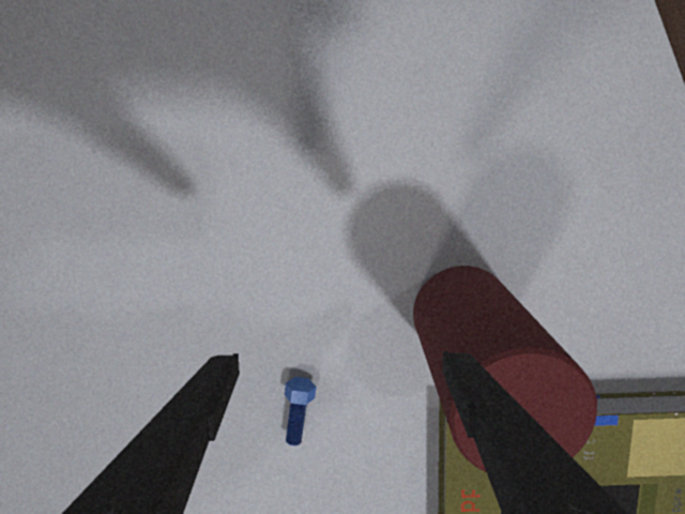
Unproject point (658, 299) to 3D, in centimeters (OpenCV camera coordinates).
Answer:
(10.8, 1.4, 18.1)

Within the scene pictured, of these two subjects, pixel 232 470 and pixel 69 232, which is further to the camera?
pixel 232 470

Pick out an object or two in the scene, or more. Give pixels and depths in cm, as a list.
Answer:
- bolt (298, 407): 18.4 cm
- cylinder (505, 351): 11.6 cm

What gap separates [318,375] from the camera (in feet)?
0.62

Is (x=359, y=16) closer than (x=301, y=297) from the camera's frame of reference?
Yes

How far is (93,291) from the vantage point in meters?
0.18

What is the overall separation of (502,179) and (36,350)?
0.17 metres

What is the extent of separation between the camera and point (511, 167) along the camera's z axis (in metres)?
0.17

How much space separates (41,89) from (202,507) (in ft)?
0.52

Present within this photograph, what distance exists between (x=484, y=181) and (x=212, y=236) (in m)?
0.09

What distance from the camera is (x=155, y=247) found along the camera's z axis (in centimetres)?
17.6

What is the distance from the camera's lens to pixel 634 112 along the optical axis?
16.5cm

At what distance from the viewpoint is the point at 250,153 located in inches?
6.63

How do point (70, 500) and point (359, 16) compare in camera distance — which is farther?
point (70, 500)

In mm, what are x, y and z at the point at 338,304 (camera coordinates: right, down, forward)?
(-1, 16, 182)

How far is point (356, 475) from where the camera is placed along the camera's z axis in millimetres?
200

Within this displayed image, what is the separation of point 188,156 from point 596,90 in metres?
0.13

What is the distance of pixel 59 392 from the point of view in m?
0.19
